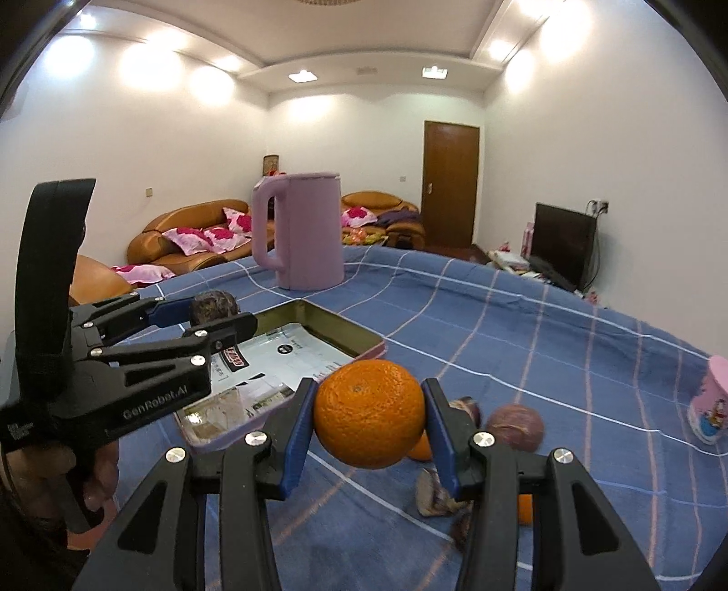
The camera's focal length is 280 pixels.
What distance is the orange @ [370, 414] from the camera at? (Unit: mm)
92 mm.
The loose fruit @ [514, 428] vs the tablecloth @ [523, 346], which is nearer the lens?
The loose fruit.
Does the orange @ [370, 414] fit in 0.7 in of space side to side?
No.
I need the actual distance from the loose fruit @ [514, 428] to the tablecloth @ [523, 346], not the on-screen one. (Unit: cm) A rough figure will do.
21 cm.
